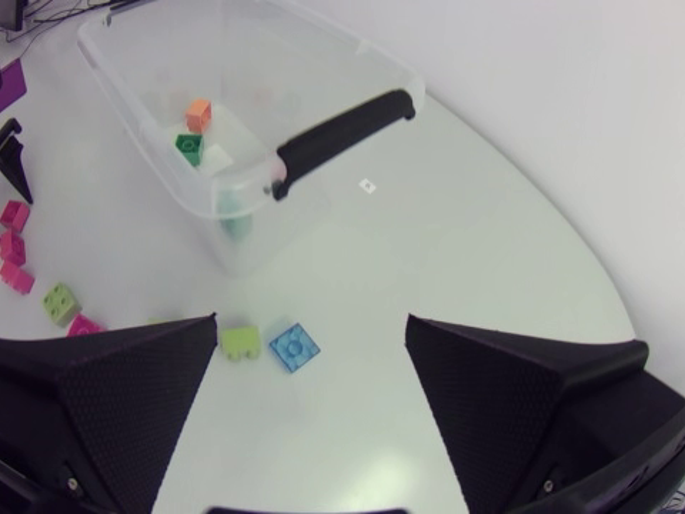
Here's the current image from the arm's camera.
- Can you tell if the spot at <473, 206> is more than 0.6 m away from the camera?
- Nope.
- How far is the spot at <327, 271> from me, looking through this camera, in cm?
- I'd say 32.4 cm.
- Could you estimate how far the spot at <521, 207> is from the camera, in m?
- 0.447 m, roughly.
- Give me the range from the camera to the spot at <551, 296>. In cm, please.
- The depth is 38.9 cm.
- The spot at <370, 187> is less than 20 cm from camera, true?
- Nope.
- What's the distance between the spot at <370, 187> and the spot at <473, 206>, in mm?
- It comes to 151 mm.
